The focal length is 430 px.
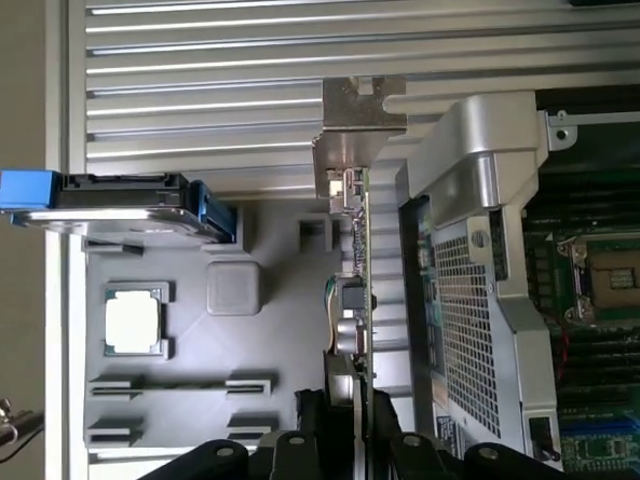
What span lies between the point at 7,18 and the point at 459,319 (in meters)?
1.745

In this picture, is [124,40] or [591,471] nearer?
[591,471]

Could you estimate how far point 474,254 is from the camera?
220mm

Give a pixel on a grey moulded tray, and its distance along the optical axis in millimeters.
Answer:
(278, 305), 363 millimeters

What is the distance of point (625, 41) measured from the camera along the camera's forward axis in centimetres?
40.2

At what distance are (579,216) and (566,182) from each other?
30mm

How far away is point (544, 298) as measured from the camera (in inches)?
13.77

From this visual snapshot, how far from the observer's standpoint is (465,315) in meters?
0.263

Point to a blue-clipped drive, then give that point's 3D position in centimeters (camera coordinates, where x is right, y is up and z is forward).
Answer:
(106, 203), at (-11.1, 1.9, 21.8)

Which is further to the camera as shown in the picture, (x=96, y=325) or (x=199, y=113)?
(x=199, y=113)

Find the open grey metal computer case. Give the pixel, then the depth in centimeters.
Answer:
(473,284), 24.7 centimeters

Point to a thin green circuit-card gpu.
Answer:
[355,295]

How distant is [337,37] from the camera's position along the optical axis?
0.397 m

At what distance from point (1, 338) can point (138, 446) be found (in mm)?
1200

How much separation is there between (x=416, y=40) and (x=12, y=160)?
140.4cm

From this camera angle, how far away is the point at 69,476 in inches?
13.81

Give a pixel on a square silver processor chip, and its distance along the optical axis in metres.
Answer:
(136, 318), 0.343 metres

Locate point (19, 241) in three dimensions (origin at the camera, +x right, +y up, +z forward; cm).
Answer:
(-91.3, -0.3, 125.9)

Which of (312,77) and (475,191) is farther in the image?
(312,77)

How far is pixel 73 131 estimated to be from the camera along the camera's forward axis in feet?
1.249

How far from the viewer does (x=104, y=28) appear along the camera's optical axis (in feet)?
1.295

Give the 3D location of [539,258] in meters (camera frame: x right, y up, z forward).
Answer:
(0.181, -0.015, 0.353)
